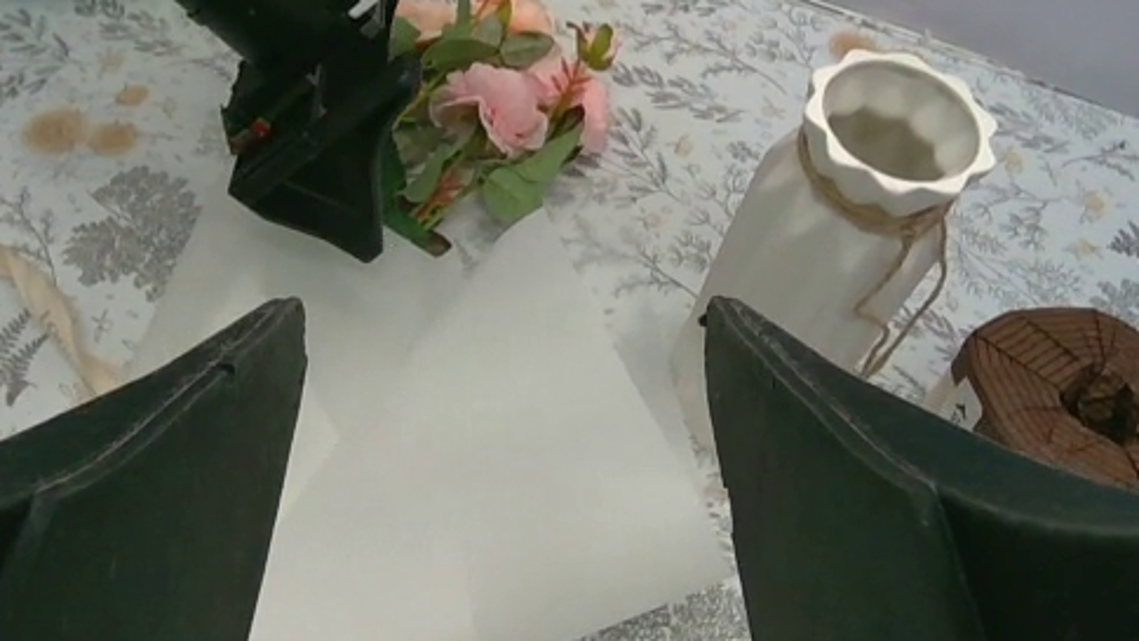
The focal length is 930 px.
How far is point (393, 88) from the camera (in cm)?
37.9
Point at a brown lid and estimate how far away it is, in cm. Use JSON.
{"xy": [1081, 393], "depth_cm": 41.9}
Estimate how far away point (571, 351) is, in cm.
53.6
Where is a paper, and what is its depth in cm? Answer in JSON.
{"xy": [492, 505], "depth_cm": 48.1}
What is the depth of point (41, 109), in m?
0.621
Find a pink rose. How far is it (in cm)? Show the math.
Pixel: (492, 95)
Edge pixels: (445, 84), (545, 126)
Size in the image = sqrt((545 - 445)^2 + (126 - 84)^2) = 108 px
Real size: about 6.7 cm
Depth = focal length * real size / size in the image = 930 * 6.7 / 108 = 57.7 cm
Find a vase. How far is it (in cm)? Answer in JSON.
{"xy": [834, 235], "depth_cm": 34.5}
